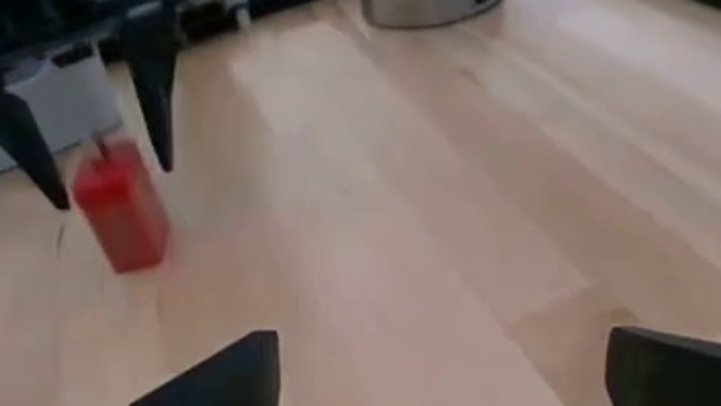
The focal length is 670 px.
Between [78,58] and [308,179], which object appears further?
[78,58]

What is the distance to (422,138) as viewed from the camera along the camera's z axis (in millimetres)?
419

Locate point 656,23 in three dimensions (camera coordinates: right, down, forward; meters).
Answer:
(0.216, -0.130, 0.484)

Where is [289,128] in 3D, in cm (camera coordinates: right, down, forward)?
(-4.8, -5.1, 46.6)

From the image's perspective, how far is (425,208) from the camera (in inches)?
14.06

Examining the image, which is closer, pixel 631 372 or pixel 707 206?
pixel 631 372

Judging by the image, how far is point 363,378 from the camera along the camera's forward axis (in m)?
0.270

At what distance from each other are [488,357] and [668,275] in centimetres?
8.9

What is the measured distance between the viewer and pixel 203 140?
478 millimetres

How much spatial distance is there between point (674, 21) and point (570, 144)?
0.584 ft

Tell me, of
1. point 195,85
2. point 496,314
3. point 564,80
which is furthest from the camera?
point 195,85

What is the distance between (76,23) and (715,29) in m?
0.403

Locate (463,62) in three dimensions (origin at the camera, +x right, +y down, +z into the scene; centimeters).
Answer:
(7.7, -10.3, 49.6)

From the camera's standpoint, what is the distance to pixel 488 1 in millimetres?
571

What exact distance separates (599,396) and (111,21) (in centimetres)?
29.0

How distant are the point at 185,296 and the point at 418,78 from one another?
24.2cm

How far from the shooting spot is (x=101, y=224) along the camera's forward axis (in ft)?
1.129

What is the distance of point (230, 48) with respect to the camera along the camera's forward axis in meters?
0.621

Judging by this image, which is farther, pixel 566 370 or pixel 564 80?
pixel 564 80

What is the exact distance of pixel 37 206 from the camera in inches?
17.73

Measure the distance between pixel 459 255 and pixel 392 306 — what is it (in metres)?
0.045

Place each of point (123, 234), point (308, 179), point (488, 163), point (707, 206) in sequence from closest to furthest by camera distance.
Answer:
point (707, 206) < point (123, 234) < point (488, 163) < point (308, 179)

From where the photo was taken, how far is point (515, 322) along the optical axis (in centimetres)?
27.7
